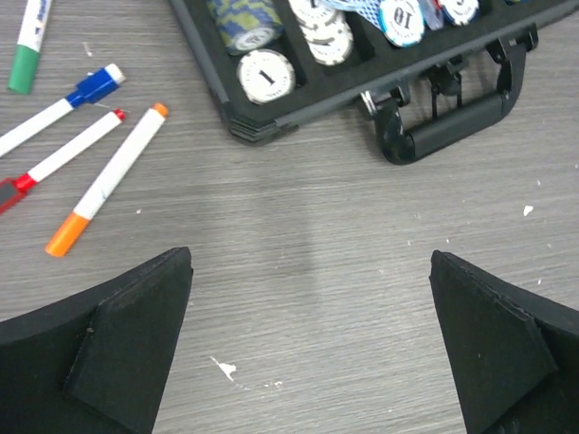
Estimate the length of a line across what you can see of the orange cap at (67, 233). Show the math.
Real size ≈ 3.0 cm
Opposite edges: (52, 255), (81, 216)
Size in the image = √((81 - 52)² + (255 - 216)²) = 49 px
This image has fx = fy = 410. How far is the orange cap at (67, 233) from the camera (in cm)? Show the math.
Distance = focal length × real size / size in the image = 410 × 3.0 / 49 = 25.1 cm
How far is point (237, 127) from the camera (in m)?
0.25
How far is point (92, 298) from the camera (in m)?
0.09
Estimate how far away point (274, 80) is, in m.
0.28
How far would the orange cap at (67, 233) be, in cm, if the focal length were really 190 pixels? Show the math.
Distance = focal length × real size / size in the image = 190 × 3.0 / 49 = 11.6 cm
